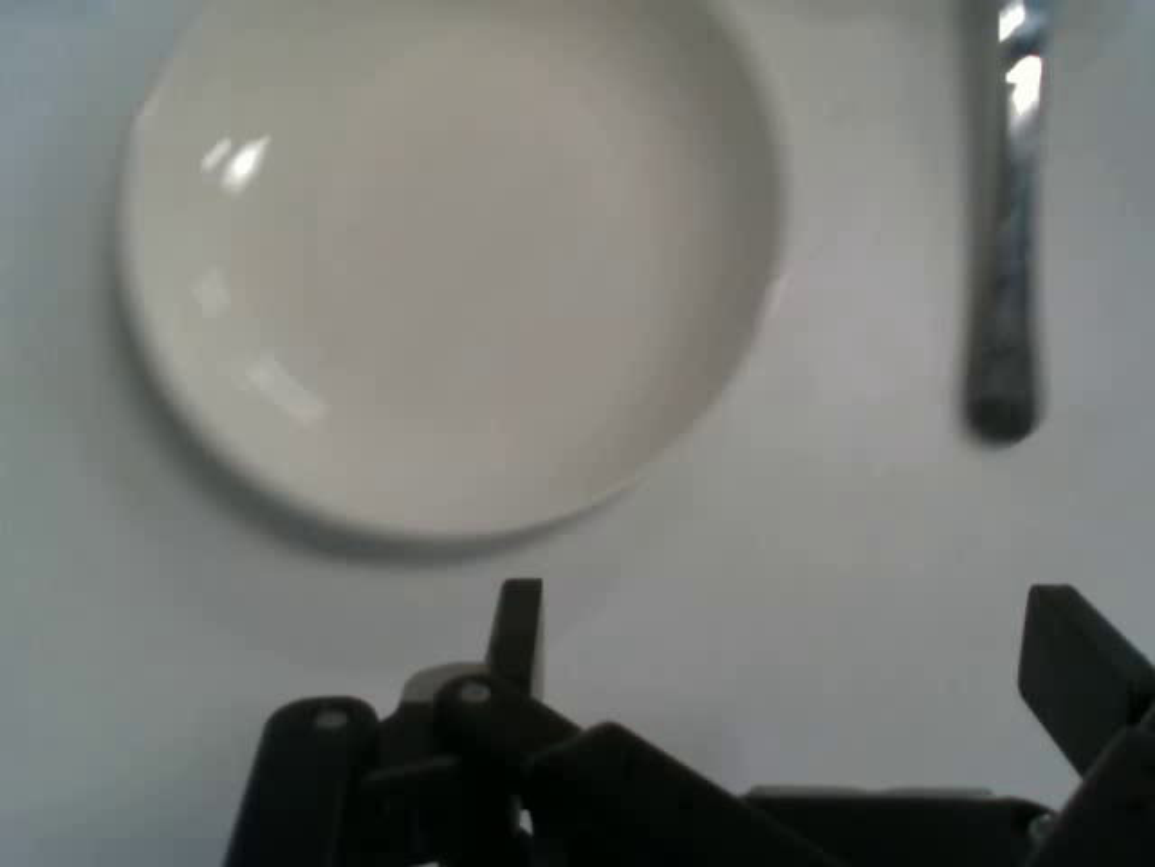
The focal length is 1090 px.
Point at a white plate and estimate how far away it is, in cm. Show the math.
Position in the image: (452, 244)
Opposite edges: (123, 270), (771, 270)
Apparent span = 771 - 123 = 648 px
Actual span ≈ 17.5 cm
Distance = focal length * actual span / apparent span = 1090 * 17.5 / 648 = 29.4 cm
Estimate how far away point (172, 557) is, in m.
0.305
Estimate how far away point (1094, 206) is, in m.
0.336
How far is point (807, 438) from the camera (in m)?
0.319
